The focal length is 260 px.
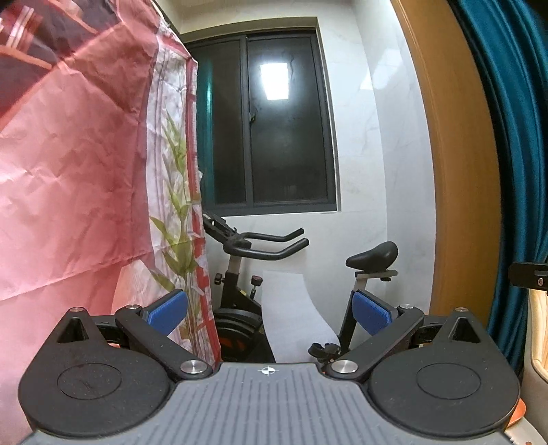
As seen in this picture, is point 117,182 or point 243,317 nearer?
point 117,182

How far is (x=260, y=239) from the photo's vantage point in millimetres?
1320

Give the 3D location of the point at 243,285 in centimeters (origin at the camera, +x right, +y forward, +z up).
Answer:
(-12.1, 115.6, -25.3)

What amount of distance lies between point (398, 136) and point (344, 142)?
32.3cm

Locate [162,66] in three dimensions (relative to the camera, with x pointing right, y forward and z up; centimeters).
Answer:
(-32.7, 62.0, 50.2)

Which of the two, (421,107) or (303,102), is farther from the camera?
(303,102)

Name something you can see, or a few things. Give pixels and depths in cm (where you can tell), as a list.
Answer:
- exercise bike (235,294): 112.5 cm
- large pink cloth (68,171): 32.4 cm
- dark window (266,120)
- white sheet (291,315): 114.8 cm

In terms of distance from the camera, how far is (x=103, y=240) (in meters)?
0.422

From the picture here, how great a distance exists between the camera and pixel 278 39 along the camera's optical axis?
4.588 ft

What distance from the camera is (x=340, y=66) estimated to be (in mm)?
1247

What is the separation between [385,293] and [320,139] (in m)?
0.985

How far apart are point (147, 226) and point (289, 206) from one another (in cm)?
97.2

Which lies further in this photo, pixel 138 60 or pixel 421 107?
pixel 421 107

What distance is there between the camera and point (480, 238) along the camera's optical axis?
70.3 cm

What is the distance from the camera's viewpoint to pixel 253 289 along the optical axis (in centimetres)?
112.7

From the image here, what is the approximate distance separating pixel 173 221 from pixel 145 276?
22.6cm

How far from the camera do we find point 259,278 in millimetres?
1117

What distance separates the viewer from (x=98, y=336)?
0.207ft
